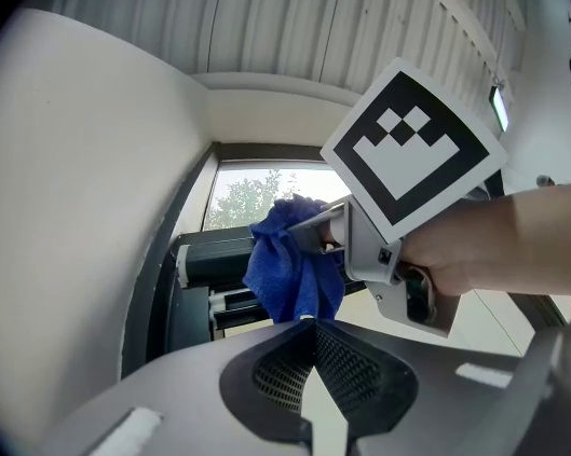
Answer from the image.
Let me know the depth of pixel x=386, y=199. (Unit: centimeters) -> Close to 7.4 cm.
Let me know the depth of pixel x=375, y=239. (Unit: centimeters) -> Close to 8.8 cm.
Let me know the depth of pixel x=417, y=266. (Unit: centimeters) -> Close to 8.9 cm.
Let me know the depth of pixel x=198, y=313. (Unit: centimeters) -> Close to 14.7 cm.
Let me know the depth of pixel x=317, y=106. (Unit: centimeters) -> Close to 83.5 cm.
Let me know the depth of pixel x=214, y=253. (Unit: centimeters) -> Close to 18.3 cm.
